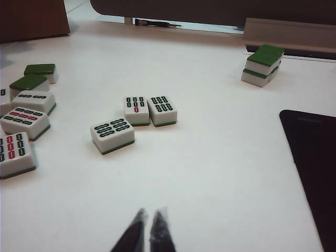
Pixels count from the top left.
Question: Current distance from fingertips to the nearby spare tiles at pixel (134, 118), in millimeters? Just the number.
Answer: 233

